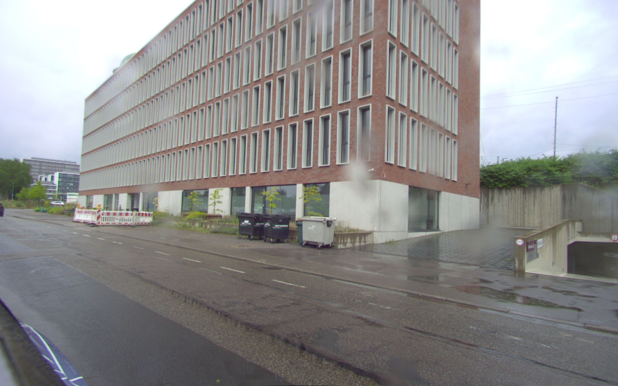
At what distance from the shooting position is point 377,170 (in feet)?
53.2

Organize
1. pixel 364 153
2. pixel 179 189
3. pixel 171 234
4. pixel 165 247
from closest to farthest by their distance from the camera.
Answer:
pixel 165 247
pixel 364 153
pixel 171 234
pixel 179 189

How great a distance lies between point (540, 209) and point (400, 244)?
2288cm

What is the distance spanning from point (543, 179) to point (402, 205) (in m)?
23.4

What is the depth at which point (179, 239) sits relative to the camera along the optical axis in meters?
17.0

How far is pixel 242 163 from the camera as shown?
24.6 m

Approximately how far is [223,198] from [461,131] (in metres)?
19.3

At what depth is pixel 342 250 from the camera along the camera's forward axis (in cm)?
1399

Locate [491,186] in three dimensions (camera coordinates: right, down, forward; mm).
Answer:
(20023, -533, 34257)

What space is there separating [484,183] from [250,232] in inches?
1136

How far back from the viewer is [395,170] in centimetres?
1714

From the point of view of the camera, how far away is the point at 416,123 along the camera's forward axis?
19.1 metres

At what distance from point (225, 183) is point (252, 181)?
358cm

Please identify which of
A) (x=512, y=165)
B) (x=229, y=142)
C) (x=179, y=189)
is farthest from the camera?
(x=512, y=165)

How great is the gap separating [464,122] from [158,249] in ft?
77.5

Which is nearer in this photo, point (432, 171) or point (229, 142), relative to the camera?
point (432, 171)

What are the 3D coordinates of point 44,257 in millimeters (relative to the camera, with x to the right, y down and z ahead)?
(-7255, 1776, 8986)

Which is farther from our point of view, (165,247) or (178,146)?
(178,146)

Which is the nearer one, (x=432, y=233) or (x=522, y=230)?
(x=432, y=233)

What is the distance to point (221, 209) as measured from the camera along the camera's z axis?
26080 millimetres

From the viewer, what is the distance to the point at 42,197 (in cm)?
7243

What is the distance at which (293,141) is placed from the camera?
21.0m

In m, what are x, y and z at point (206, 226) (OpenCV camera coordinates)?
(-6.69, 2.31, 21.87)
